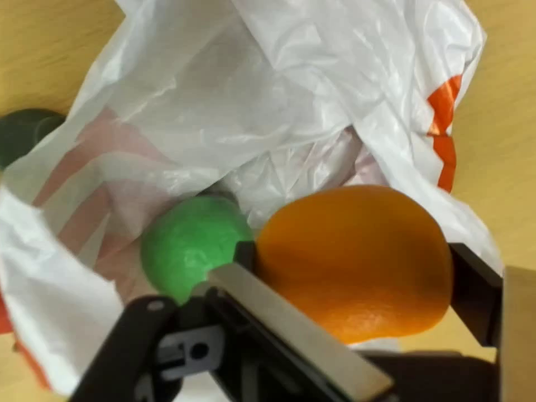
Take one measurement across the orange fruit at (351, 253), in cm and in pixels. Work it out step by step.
True size ≈ 5.3 cm
Endpoints: (342, 187), (365, 340)
Apparent size = √((365 − 342)² + (340 − 187)²) = 155 px
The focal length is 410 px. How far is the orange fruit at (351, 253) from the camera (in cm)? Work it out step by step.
Distance = focal length × true size ÷ apparent size = 410 × 5.3 ÷ 155 = 14.0 cm
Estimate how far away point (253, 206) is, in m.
0.292
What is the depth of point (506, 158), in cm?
34.3
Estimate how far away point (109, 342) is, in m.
0.093
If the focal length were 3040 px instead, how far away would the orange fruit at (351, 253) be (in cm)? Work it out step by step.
Distance = focal length × true size ÷ apparent size = 3040 × 5.3 ÷ 155 = 103.9 cm
